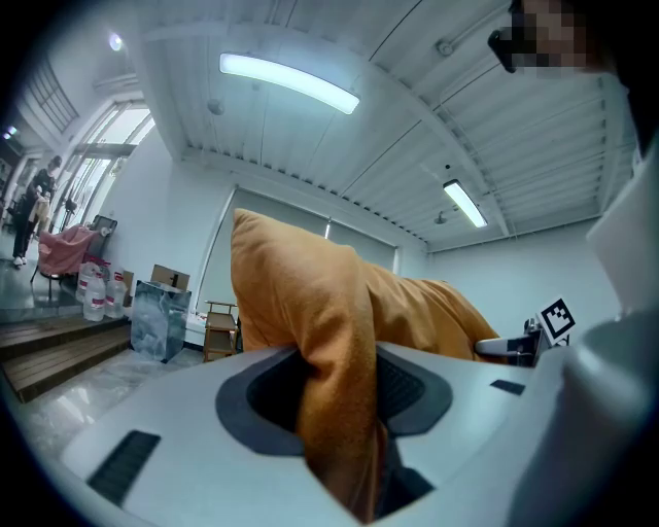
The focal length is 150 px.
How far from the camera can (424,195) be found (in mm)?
2086

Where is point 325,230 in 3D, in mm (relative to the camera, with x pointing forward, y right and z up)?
(2825, -78, 681)

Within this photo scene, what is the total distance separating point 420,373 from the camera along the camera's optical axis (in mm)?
68

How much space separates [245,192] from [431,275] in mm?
4442

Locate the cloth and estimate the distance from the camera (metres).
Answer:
[335,381], 0.071 metres

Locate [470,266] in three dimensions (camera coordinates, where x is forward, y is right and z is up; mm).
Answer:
(2729, 3058, 17)

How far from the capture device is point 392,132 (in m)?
1.285

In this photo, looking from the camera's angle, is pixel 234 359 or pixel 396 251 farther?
pixel 396 251

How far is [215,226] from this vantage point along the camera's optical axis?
196.9 cm

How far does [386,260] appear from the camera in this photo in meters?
3.348

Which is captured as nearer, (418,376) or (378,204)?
(418,376)

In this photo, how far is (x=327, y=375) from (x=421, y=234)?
3926 mm

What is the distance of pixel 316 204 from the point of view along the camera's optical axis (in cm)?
266.4

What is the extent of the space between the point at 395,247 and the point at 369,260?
909 millimetres

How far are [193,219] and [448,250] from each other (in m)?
5.117

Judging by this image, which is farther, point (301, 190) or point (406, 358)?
point (301, 190)

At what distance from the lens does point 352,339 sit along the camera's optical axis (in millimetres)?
76

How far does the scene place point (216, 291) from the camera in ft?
6.493
